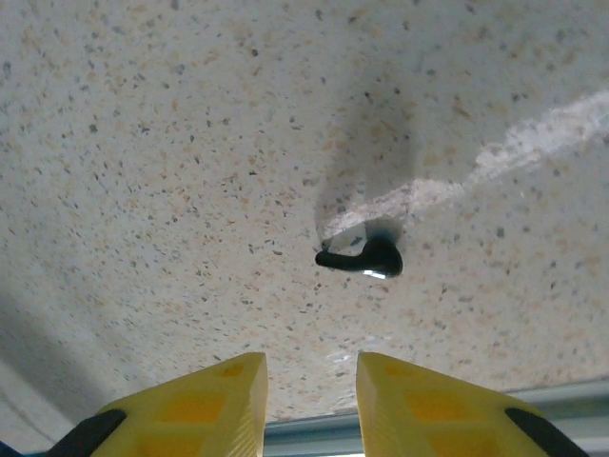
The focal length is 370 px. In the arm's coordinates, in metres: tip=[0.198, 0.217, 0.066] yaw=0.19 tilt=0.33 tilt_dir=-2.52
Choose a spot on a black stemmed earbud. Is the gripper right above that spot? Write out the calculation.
Black stemmed earbud: pixel (362, 258)
Going straight down, the gripper lands at: (351, 256)
Gap right in the picture ~ 0.004 m
Gap up in the picture ~ -0.001 m
Picture right, in the arm's axes = (cos(yaw), sin(yaw)) = (cos(0.19), sin(0.19)) = (0.982, 0.189)
Picture up, in the arm's axes = (-sin(yaw), cos(yaw)) = (-0.189, 0.982)
Move = gap right * picture right + gap up * picture up = 0.004 * (0.982, 0.189) + (-0.001) * (-0.189, 0.982) = (0.004, 0.000) m
Goal = tip + move = (0.198, 0.217) + (0.004, 0.000) = (0.202, 0.217) m
Length of the move = sqrt(0.004**2 + 0.000**2) = 0.004 m
Lined up (within 0.02 m)? 0.004 < 0.02, so yes
